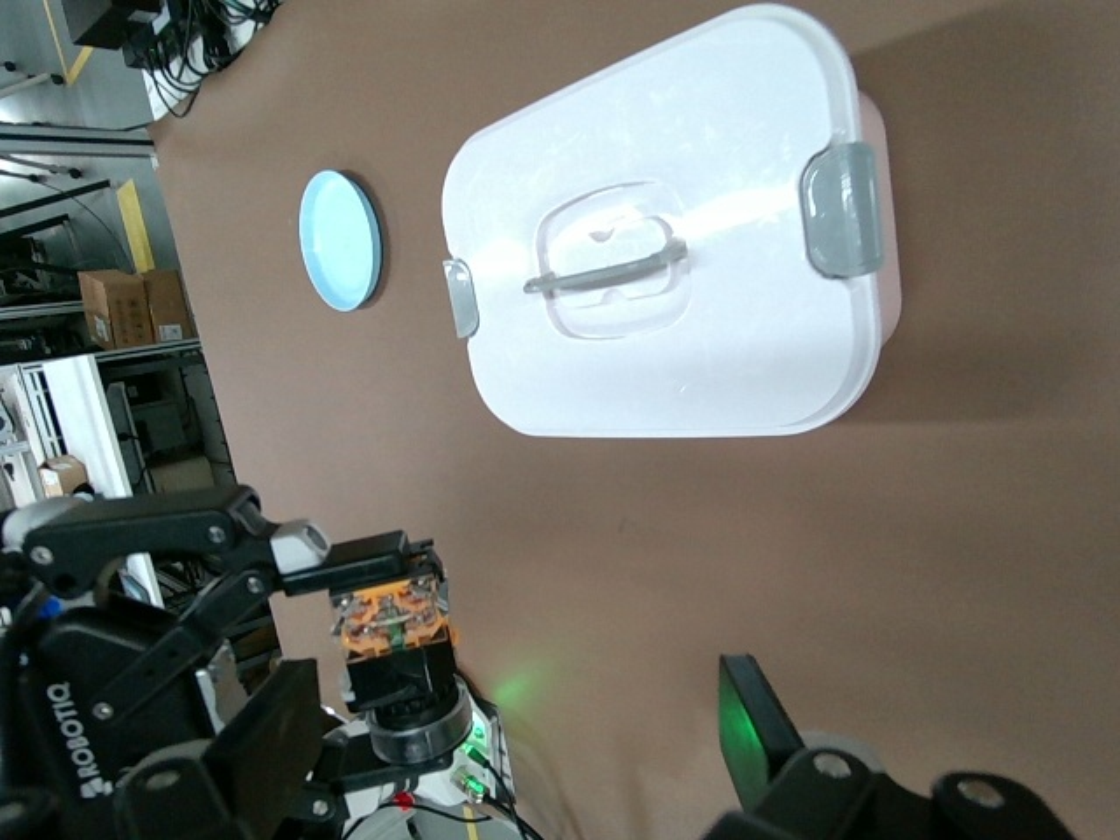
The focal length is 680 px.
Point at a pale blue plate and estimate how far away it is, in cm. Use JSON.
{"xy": [340, 231], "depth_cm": 91.9}
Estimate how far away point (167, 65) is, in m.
1.128
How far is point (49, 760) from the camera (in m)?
0.201
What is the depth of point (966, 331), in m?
0.457
